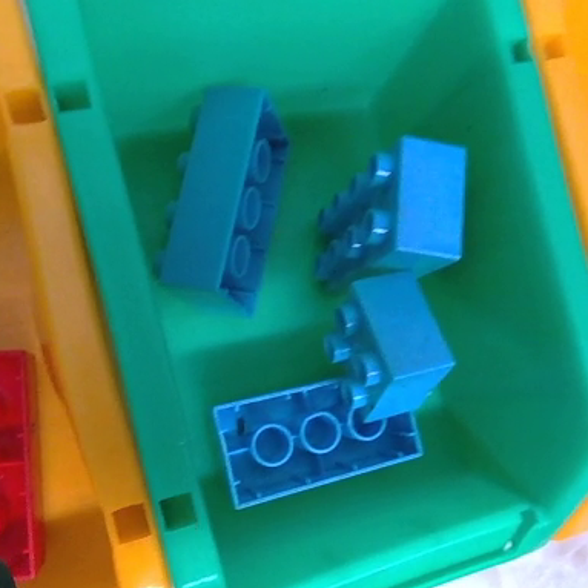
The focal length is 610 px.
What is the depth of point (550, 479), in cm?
17.9
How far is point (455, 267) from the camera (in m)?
0.199
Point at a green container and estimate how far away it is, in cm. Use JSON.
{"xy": [524, 426], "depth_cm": 18.5}
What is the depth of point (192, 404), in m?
0.202
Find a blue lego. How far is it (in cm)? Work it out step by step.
Position in the image: (223, 214)
Opposite edges: (204, 292), (250, 88)
Apparent size = sqrt((250 - 204)^2 + (292 - 88)^2) = 209 px
Physical size: about 6.4 cm
Distance = focal length * physical size / apparent size = 610 * 6.4 / 209 = 18.7 cm
